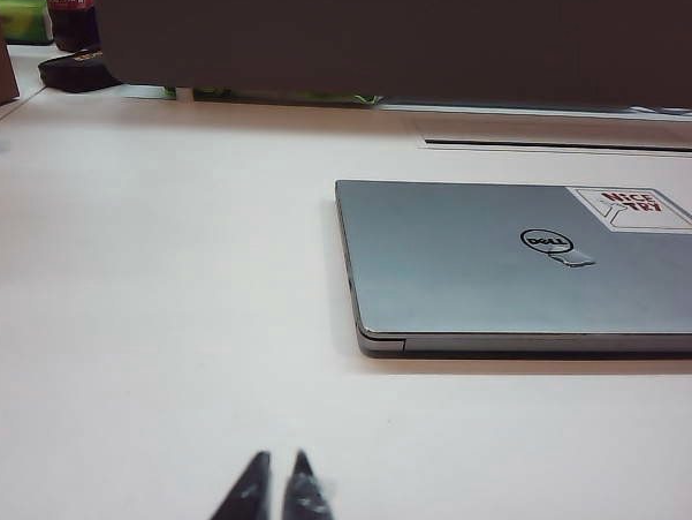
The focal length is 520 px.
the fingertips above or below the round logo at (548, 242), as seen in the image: Below.
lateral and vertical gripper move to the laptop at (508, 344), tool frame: 11.5 cm to the right, 12.1 cm down.
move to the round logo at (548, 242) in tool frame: 17.8 cm to the right, 10.9 cm down, 31.1 cm forward.
